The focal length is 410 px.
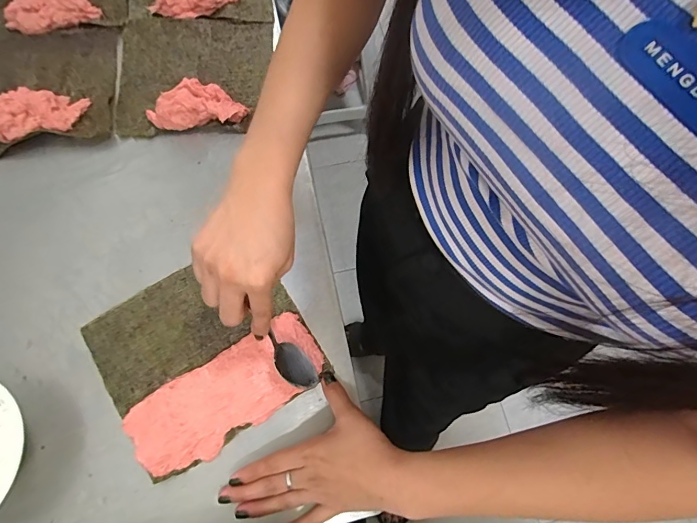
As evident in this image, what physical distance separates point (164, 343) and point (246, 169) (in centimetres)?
21.9

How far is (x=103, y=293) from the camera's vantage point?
1.459 ft

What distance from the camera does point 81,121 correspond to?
1.685 ft

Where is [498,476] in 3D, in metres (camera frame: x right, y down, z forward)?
(0.107, 0.154, 0.293)

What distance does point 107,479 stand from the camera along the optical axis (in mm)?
380

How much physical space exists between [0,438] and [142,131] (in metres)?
0.360

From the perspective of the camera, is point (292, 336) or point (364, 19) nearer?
point (364, 19)

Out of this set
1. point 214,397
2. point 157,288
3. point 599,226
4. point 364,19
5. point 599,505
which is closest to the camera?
point 599,226

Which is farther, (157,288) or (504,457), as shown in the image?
(157,288)

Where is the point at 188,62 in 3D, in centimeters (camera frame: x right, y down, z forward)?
(-21.8, -27.0, 55.7)

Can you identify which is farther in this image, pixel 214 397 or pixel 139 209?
pixel 139 209

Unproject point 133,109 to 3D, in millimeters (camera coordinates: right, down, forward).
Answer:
(-277, -196, 529)

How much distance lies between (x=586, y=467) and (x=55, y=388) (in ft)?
1.563

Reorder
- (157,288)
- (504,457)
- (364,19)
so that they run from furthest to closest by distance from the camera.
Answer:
(157,288), (364,19), (504,457)

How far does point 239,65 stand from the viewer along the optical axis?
0.556 metres

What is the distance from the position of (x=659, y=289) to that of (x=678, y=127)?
56 millimetres

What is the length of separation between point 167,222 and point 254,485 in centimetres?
29.9

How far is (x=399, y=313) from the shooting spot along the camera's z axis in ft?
1.599

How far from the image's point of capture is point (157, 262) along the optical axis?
0.459 metres

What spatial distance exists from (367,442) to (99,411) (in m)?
0.267

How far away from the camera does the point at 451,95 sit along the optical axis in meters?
0.186

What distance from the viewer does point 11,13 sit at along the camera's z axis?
552 millimetres

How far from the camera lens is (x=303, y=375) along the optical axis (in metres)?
0.402
